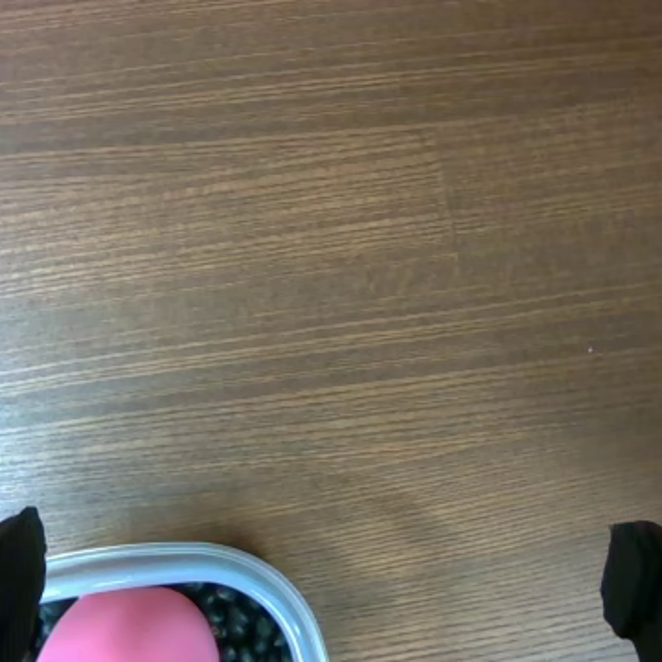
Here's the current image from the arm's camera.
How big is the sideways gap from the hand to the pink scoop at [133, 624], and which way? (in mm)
left by 69 mm
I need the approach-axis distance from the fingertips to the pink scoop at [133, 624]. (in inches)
2.7 in
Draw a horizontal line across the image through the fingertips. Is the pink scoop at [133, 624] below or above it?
below
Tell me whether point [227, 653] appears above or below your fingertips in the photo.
below
